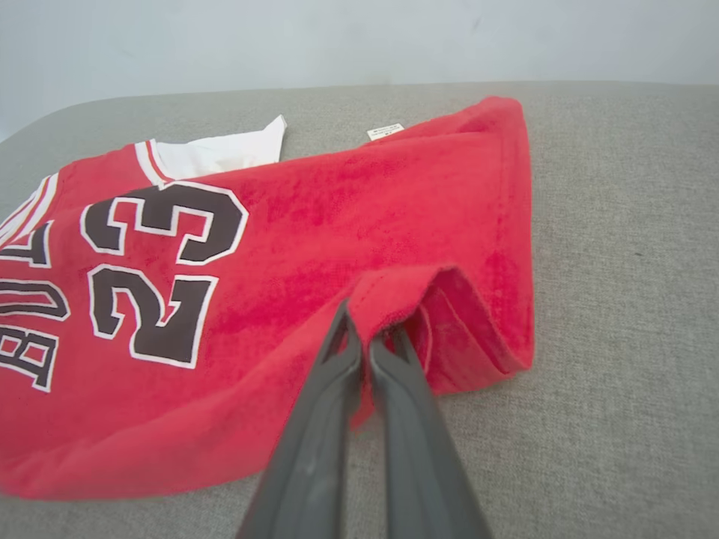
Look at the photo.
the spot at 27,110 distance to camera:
77.8 centimeters
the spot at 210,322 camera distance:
16.3 centimeters
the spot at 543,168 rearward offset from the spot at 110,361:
2.9 centimeters
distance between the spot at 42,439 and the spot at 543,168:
27.3 centimeters
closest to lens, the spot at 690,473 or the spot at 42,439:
the spot at 690,473
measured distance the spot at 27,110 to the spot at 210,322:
95.7 centimeters
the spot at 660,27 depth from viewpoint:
33.1 centimeters
